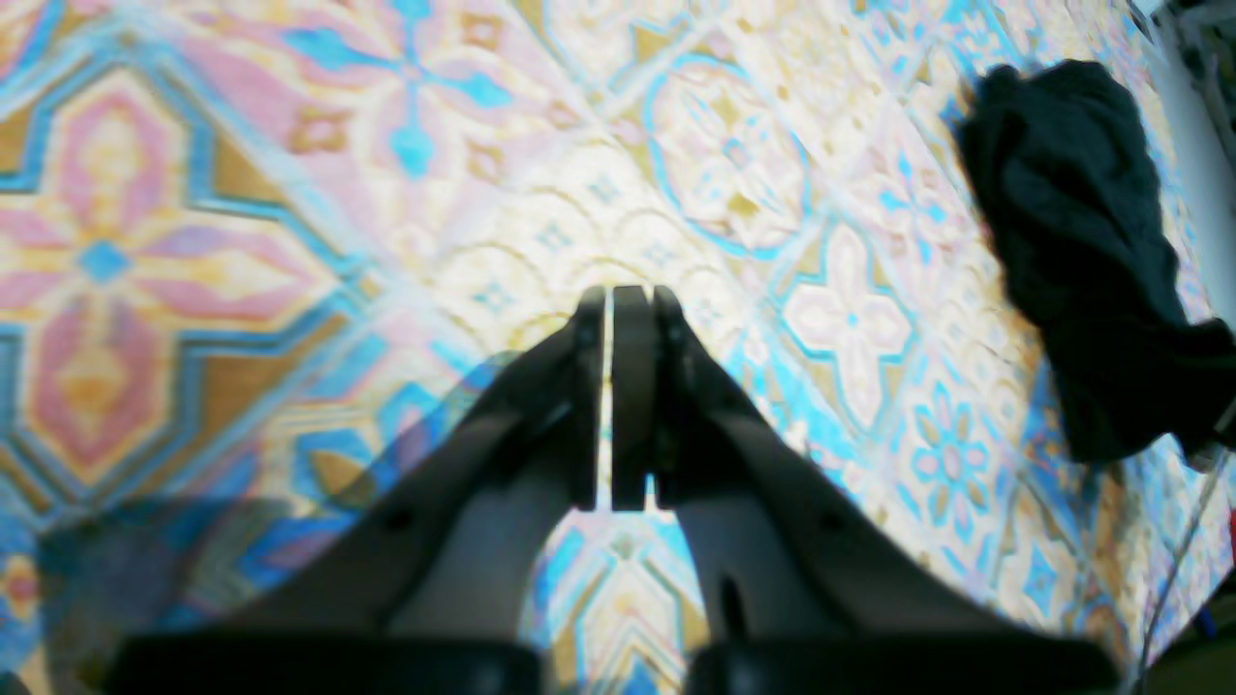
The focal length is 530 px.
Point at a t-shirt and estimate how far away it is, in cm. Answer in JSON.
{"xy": [1072, 241], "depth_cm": 30.1}
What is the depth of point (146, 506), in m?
0.11
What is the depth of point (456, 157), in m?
0.15
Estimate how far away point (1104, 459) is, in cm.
31.3
